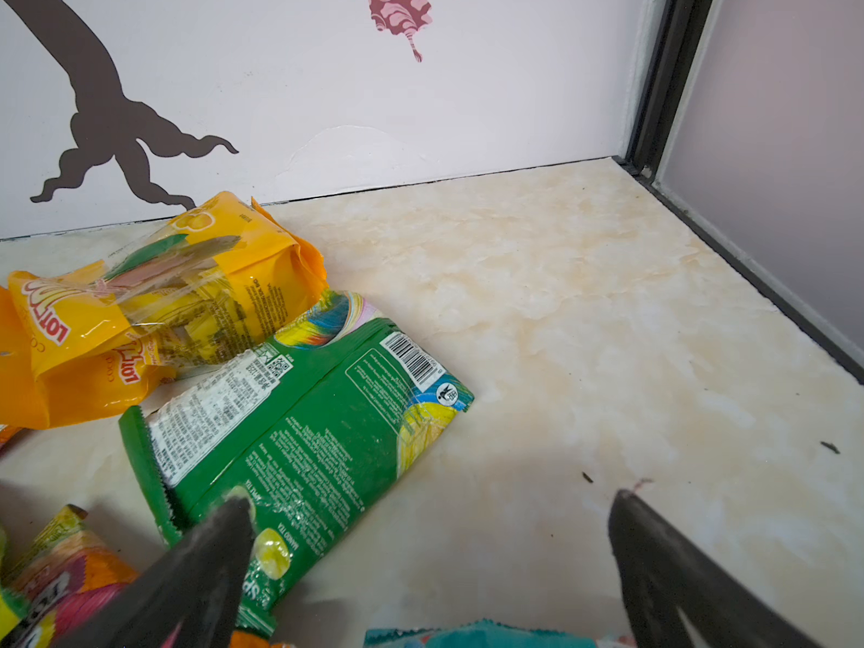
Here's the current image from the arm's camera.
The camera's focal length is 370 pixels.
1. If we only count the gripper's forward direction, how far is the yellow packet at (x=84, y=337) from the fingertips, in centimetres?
9.4 cm.
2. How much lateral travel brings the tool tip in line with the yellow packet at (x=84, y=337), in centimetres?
From here, 16.6 cm to the left.
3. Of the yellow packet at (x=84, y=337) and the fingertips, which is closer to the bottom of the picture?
The fingertips are nearer the bottom of the picture than the yellow packet at (x=84, y=337).
